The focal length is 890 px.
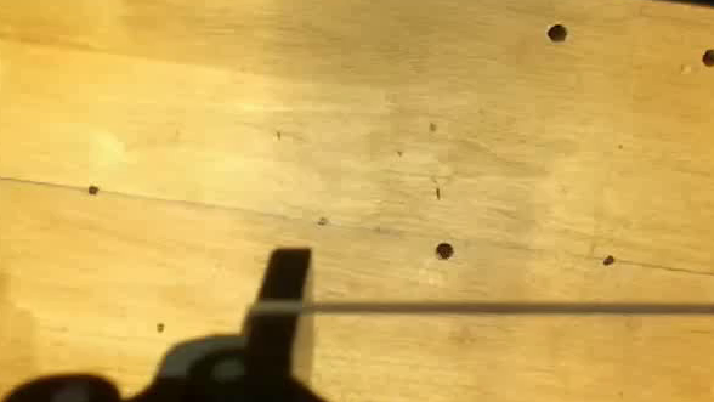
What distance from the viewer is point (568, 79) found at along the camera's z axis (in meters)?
0.461

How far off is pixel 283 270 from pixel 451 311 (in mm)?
368

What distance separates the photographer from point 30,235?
51.2 cm

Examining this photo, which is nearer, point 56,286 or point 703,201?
point 703,201

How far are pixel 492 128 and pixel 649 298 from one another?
0.433 ft

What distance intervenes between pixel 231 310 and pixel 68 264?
96mm

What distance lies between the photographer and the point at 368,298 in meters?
0.509

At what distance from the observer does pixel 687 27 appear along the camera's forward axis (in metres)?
0.449

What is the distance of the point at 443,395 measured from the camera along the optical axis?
1.719 feet

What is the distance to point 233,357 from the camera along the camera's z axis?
0.384 feet

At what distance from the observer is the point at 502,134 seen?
47.2cm

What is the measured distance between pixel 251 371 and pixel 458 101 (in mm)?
367

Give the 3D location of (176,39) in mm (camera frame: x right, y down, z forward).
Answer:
(-95, -86, 470)

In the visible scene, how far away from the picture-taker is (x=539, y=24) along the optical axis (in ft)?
1.488

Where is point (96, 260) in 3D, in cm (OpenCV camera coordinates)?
(-14.8, 3.3, 51.3)

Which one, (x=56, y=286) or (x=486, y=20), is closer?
(x=486, y=20)

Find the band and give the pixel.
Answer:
[551,307]

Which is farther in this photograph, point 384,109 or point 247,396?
point 384,109
